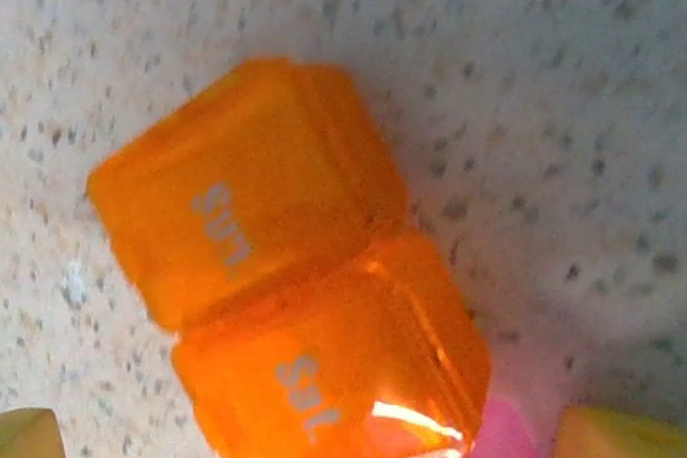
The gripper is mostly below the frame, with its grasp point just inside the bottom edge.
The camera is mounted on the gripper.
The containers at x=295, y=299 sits 24mm from the gripper's fingertips.
